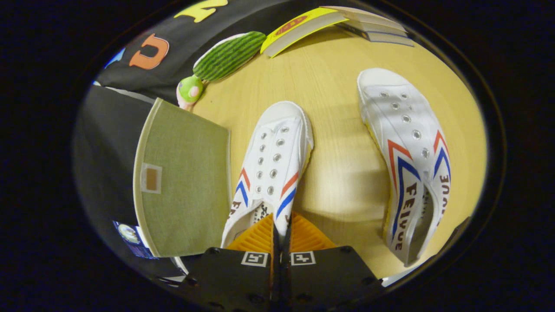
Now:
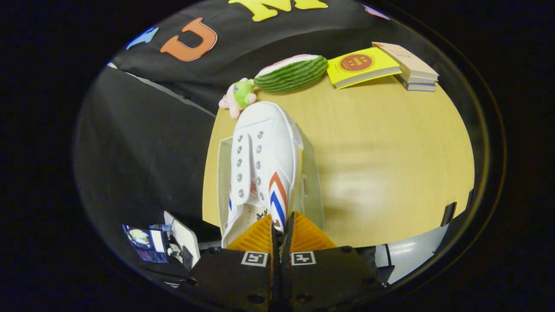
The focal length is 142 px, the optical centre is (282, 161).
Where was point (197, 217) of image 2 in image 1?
hidden
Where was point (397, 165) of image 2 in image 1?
[346, 143]
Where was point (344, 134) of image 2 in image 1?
[261, 108]
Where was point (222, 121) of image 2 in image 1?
hidden
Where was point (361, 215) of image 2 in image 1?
hidden
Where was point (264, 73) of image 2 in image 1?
[196, 63]
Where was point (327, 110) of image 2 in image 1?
[253, 84]
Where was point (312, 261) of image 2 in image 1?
on the gripper
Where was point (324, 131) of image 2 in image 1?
[241, 109]
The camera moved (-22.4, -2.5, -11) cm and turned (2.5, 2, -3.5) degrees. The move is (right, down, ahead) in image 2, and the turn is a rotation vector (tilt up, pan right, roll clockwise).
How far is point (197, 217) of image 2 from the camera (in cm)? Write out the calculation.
Same point in image 1: hidden, so can't triangulate
Depth ≈ 97.6 cm
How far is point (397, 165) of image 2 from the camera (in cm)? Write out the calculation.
Same point in image 1: (346, 143)
Lens distortion: too large to triangulate
Depth ≈ 28.0 cm
